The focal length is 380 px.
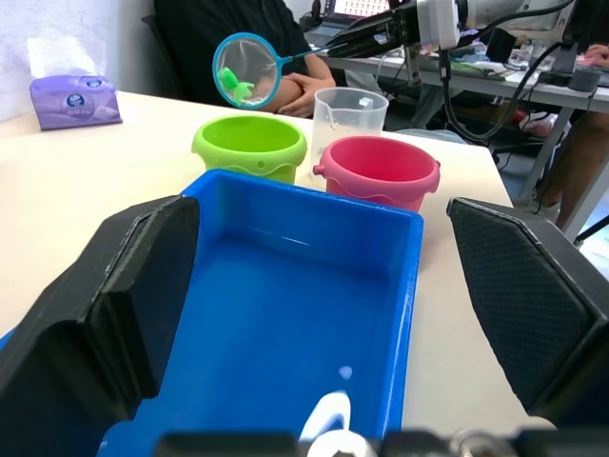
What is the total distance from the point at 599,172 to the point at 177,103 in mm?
1284

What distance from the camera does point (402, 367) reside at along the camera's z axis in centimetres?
15.4

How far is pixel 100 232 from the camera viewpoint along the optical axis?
0.219ft

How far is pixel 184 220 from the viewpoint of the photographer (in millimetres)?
82

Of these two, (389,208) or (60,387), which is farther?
(389,208)

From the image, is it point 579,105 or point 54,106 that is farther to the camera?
point 579,105

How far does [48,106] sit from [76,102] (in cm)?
3.9

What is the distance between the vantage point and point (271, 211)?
12.91 inches

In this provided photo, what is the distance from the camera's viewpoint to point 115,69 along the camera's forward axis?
0.776 meters

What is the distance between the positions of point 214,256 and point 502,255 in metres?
0.282

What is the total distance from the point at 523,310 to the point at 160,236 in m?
0.068

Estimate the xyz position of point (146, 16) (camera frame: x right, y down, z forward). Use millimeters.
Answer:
(-354, -477, 816)

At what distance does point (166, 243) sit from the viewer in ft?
0.233

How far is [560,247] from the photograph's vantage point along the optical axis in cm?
6.5

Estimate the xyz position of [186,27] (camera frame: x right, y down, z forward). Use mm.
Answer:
(-264, -452, 816)

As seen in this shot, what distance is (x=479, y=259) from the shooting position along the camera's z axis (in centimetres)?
8.3

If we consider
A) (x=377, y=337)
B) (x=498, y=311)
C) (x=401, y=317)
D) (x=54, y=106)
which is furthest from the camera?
(x=54, y=106)
